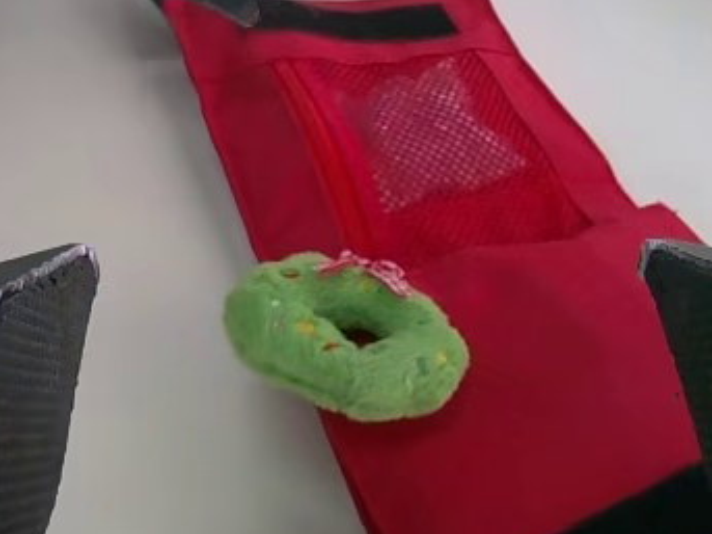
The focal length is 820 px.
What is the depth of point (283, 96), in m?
0.357
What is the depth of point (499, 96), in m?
0.391
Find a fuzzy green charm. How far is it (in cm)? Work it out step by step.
Position in the image: (302, 314)
Endpoints: (247, 277), (456, 390)
Span in the image = √((456 − 247)² + (390 − 277)²) = 238 px
Real span ≈ 7.6 cm
Distance from the camera = focal length × real span ÷ span in the image = 820 × 7.6 ÷ 238 = 26.2 cm
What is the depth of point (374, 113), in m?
0.368
